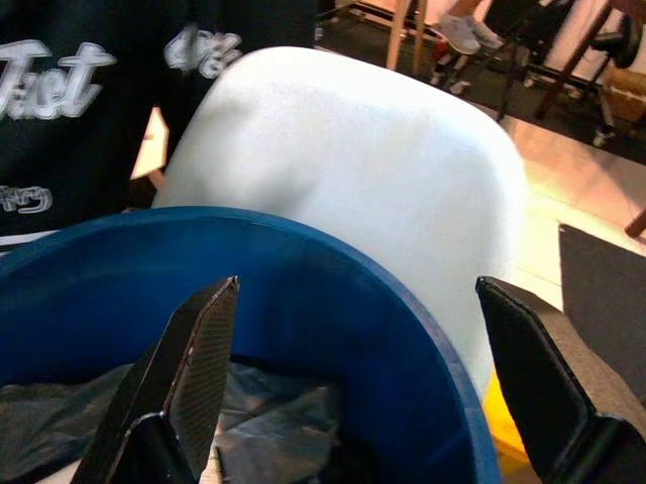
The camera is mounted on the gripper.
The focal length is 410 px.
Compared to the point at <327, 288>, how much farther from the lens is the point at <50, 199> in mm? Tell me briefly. Around 65 mm, I think.
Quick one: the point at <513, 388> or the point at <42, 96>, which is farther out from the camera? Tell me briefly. That would be the point at <42, 96>.
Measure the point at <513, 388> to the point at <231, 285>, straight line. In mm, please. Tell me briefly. About 70 mm.
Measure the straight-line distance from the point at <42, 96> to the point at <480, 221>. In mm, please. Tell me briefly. Approximately 339 mm.
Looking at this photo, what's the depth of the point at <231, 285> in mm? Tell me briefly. It's 104 mm away.
